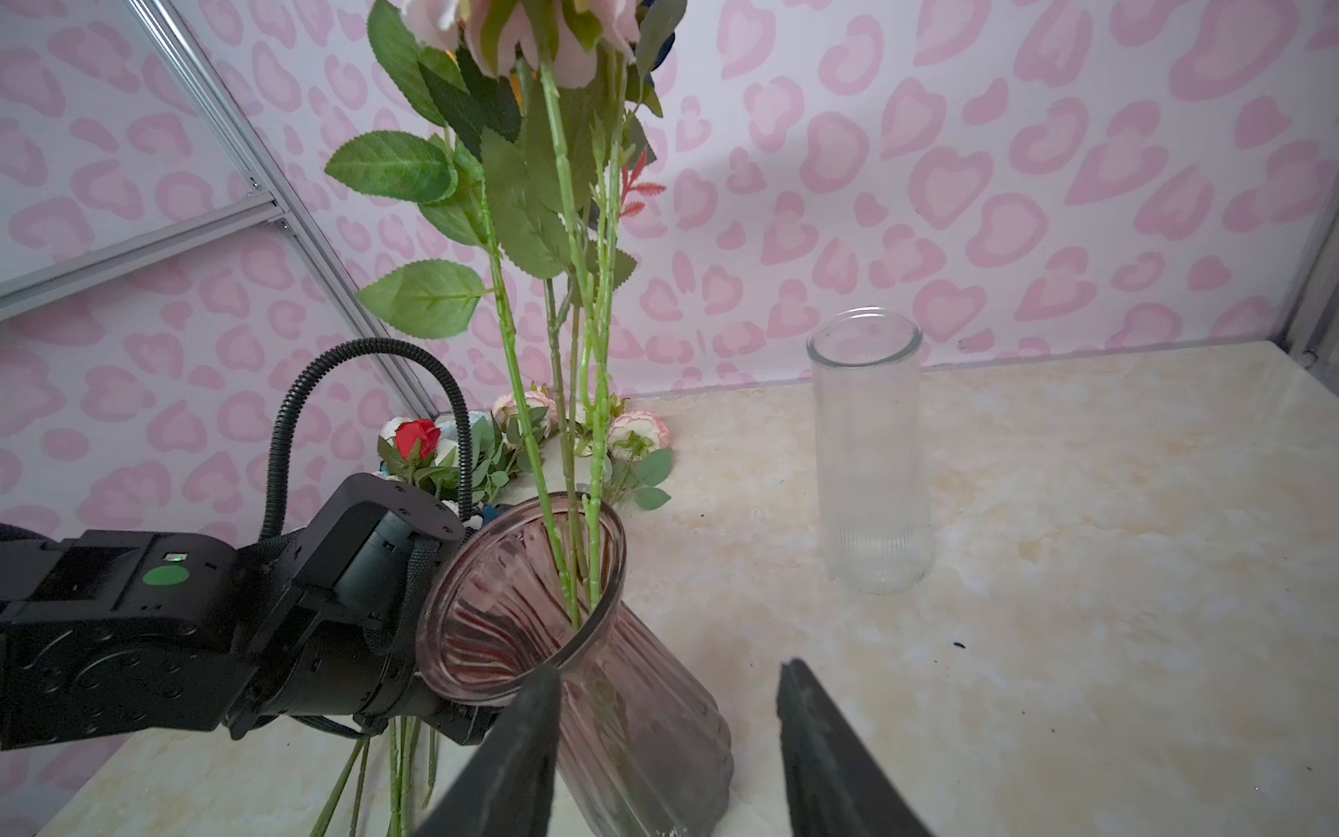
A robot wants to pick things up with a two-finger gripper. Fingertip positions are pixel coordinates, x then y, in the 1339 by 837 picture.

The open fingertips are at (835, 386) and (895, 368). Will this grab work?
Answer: No

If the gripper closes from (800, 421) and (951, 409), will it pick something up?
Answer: No

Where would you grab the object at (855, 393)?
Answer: [[796, 385], [942, 370]]

